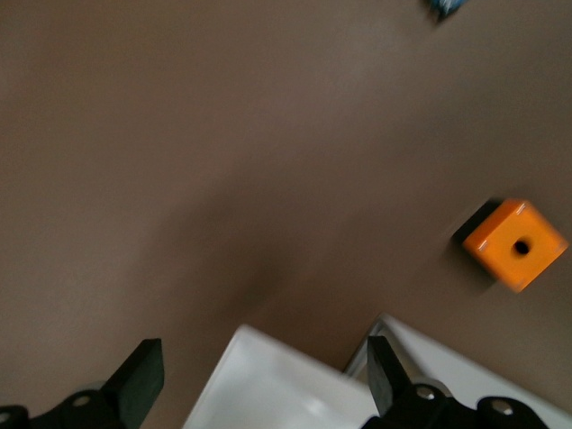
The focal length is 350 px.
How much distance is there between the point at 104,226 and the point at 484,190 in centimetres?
49.9

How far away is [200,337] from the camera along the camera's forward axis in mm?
476

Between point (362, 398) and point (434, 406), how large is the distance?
0.461 ft

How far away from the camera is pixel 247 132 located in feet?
1.446

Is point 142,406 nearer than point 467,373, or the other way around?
point 142,406

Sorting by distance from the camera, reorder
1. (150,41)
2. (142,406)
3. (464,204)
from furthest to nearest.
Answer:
1. (464,204)
2. (150,41)
3. (142,406)

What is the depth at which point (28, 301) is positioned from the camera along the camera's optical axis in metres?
0.469

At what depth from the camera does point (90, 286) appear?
0.466 m

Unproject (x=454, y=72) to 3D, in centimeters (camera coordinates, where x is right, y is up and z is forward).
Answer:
(21.0, 17.7, 43.0)

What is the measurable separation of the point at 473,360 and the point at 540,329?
0.101m

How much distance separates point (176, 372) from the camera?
0.483 metres

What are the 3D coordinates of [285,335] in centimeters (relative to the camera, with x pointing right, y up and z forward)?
(-0.1, -16.6, 47.6)

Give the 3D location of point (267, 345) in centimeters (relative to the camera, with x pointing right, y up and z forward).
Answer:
(-1.2, -8.8, 23.3)

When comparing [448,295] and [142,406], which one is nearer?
[142,406]

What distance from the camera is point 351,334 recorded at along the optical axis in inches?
18.73

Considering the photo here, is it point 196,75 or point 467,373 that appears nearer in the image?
point 196,75

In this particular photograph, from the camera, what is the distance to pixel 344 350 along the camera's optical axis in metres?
0.478

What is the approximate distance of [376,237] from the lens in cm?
45.9

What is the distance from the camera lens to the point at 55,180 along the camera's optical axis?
447 millimetres

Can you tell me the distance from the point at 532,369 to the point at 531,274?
181 millimetres

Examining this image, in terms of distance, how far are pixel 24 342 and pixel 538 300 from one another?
0.708m

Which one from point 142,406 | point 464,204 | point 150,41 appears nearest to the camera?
point 142,406

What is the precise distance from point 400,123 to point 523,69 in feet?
0.544
